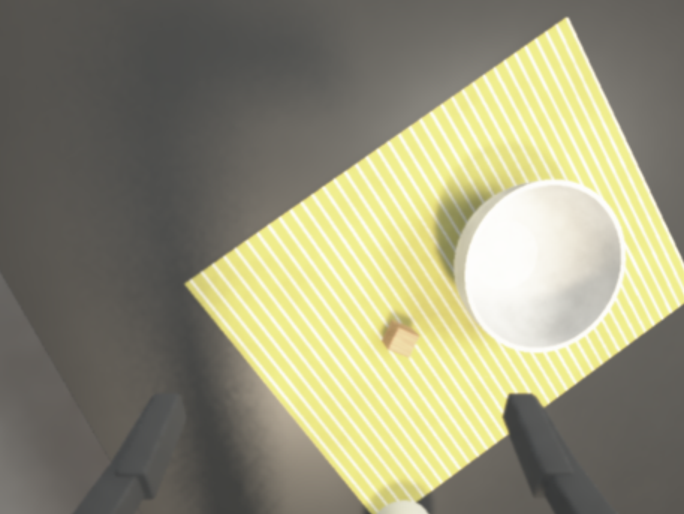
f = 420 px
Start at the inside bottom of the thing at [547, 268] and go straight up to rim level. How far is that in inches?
2.7
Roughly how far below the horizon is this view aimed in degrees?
77
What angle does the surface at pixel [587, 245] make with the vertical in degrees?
24
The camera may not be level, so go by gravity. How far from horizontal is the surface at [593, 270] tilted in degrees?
74
